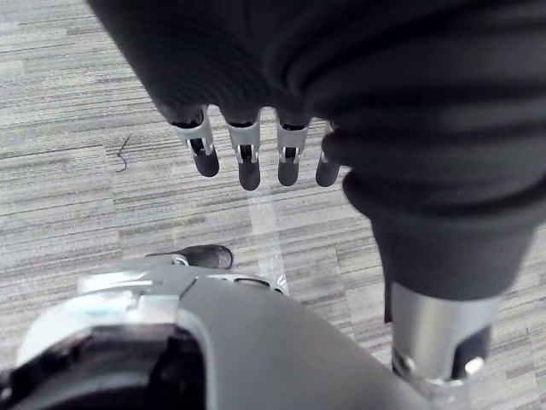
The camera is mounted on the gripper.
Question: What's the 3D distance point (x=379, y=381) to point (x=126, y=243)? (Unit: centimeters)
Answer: Around 56 centimeters.

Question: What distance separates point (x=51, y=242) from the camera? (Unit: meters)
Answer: Around 0.50 meters.

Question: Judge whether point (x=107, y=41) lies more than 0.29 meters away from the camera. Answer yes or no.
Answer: Yes.

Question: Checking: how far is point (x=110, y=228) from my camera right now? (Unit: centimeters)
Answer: Around 52 centimeters.

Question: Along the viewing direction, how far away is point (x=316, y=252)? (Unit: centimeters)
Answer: Around 60 centimeters.

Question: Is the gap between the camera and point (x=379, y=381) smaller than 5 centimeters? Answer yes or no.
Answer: No.

